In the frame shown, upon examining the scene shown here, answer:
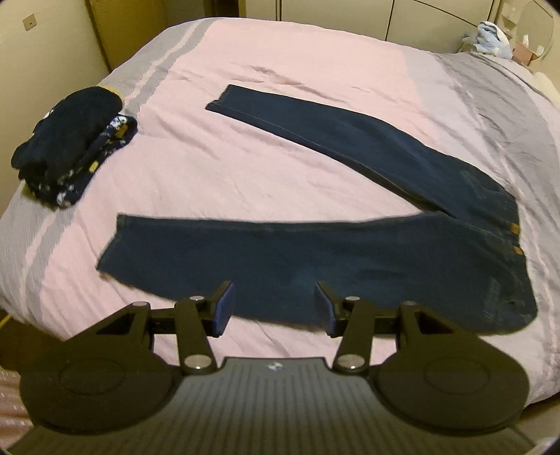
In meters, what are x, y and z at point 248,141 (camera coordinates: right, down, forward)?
(-0.067, -0.202, 0.565)

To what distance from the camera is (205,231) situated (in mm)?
441

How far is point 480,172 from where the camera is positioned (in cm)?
52.8

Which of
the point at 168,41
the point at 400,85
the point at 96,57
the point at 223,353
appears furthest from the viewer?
the point at 96,57

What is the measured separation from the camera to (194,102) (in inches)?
25.38

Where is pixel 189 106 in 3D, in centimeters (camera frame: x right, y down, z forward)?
(-24.3, -34.2, 63.5)

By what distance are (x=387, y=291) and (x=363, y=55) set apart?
0.872 metres

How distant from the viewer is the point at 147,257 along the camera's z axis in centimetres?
41.5

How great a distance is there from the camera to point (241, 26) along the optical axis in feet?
2.904

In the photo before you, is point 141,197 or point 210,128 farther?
point 210,128

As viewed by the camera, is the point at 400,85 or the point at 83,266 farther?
the point at 400,85

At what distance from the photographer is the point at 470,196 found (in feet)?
1.605

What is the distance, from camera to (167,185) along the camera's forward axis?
50.7 centimetres

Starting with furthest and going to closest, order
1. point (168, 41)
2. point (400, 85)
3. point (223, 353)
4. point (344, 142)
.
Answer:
point (168, 41)
point (400, 85)
point (344, 142)
point (223, 353)

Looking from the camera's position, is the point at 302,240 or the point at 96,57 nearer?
the point at 302,240

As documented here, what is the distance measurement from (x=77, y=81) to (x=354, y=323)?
198.1cm

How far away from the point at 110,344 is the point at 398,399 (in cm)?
7.8

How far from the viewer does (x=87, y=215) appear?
1.515ft

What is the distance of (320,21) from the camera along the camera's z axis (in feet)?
4.740

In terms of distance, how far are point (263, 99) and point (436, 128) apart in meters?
0.493

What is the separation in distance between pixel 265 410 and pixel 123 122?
72.1cm

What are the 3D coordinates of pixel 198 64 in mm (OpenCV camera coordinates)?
(-272, -575, 741)

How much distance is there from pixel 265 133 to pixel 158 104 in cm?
35.8
